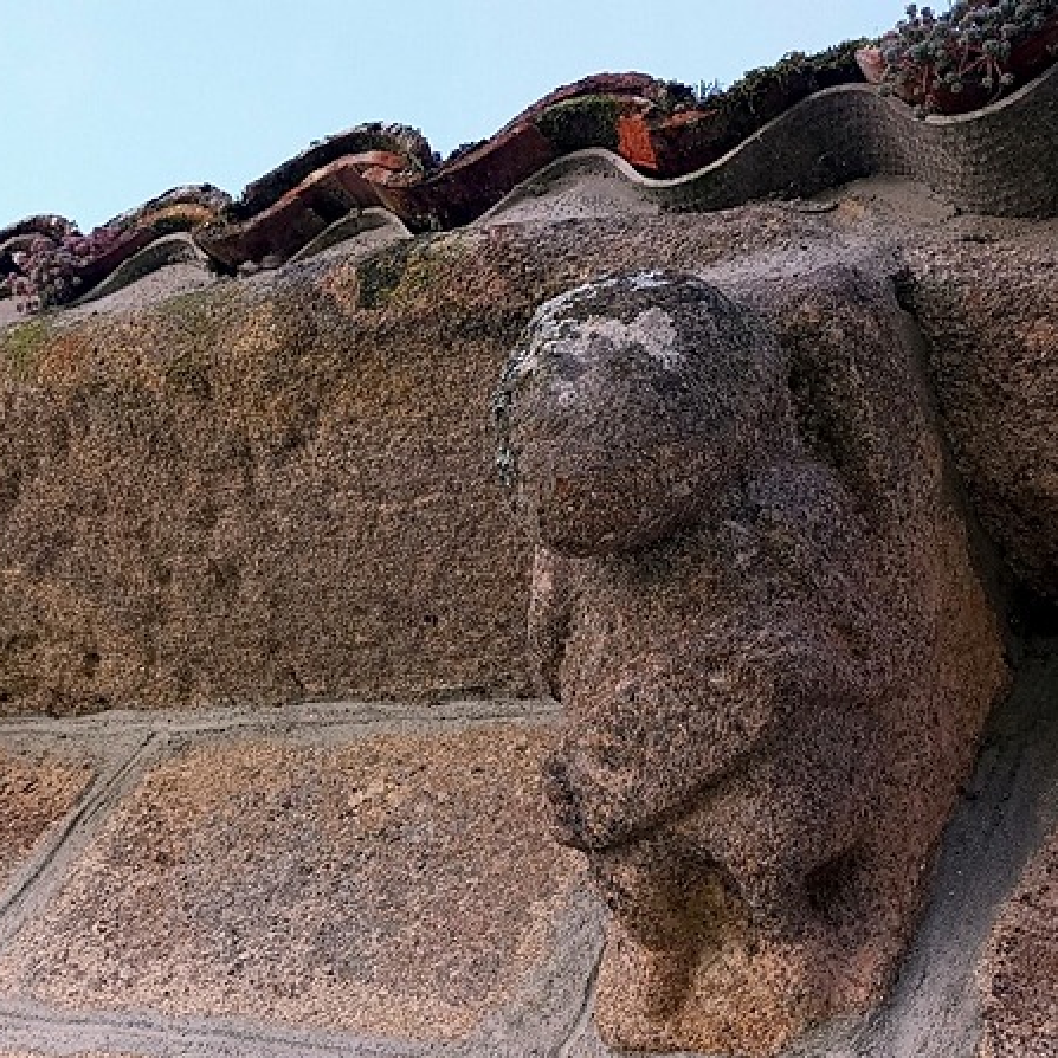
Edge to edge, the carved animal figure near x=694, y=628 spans 20 cm.
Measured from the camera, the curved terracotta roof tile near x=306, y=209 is 187 cm away.
